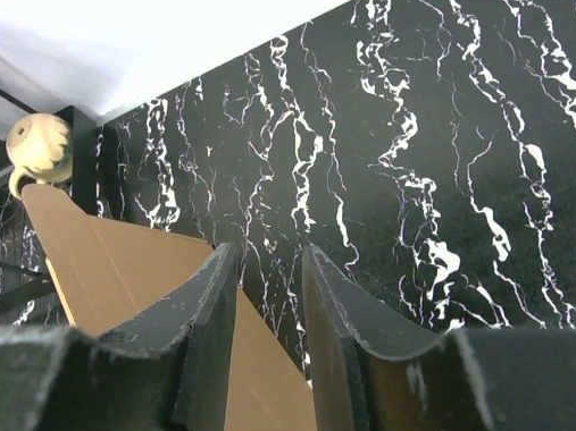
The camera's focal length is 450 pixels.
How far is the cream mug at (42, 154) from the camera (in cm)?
65.0
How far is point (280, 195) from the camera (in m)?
0.53
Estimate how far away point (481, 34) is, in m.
0.48
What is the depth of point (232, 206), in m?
0.56
